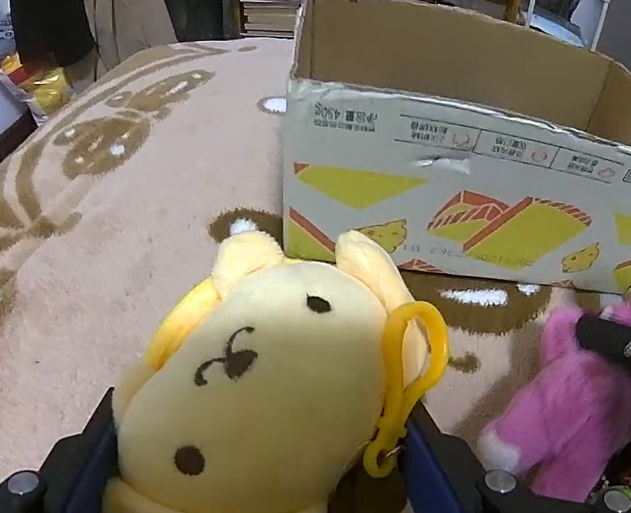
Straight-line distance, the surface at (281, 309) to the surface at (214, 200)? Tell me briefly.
It's about 7.6 in.
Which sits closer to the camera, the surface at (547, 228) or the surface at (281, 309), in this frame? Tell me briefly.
That's the surface at (281, 309).
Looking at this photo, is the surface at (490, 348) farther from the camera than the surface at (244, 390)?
yes
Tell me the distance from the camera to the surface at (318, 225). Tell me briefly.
It's 8.7 in away.
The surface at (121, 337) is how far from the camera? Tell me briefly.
Approximately 8.3 in.
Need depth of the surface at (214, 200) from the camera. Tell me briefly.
That's 10.9 in.
